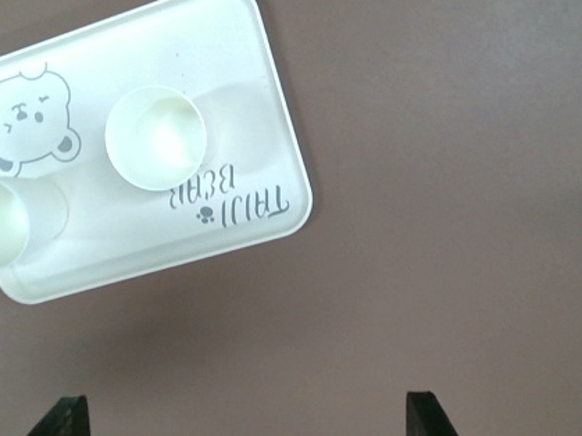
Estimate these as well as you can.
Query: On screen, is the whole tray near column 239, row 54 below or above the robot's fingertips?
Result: Above
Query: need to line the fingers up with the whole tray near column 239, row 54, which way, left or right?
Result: Left
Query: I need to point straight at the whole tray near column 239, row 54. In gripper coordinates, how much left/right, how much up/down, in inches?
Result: 1 in to the left, 6 in up
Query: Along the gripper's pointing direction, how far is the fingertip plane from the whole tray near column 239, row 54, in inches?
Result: 12 in
